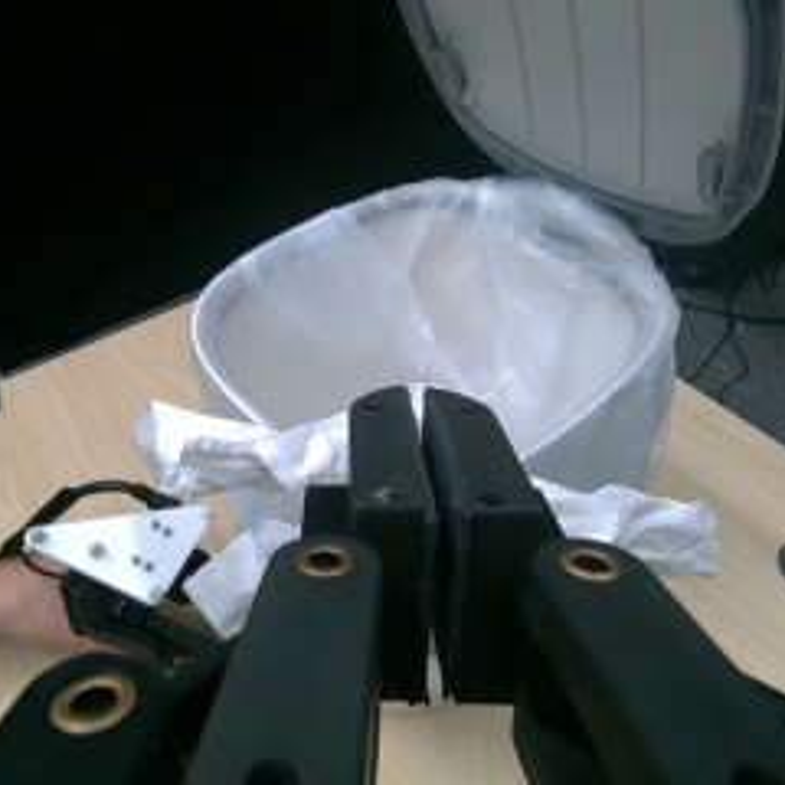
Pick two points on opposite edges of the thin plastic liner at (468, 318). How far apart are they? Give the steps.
Actual size ≈ 20.8 cm
Endpoints: (226, 271), (672, 358)
Apparent size = √((672 − 226)² + (358 − 271)²) = 454 px
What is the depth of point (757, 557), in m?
0.50
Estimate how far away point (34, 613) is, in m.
0.41
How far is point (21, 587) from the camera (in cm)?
41.7
